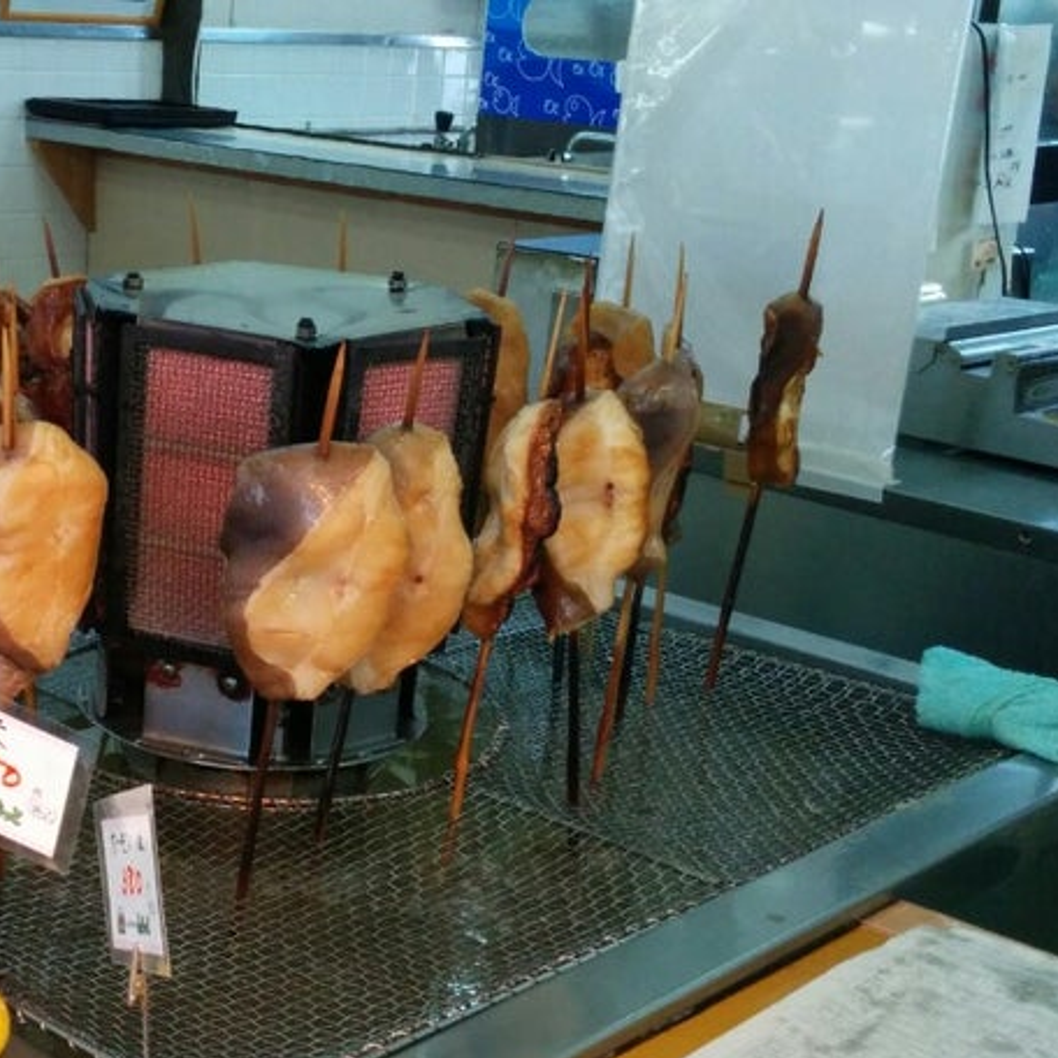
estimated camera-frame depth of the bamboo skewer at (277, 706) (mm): 1459
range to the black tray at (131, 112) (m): 3.981
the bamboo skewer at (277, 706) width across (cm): 0.5
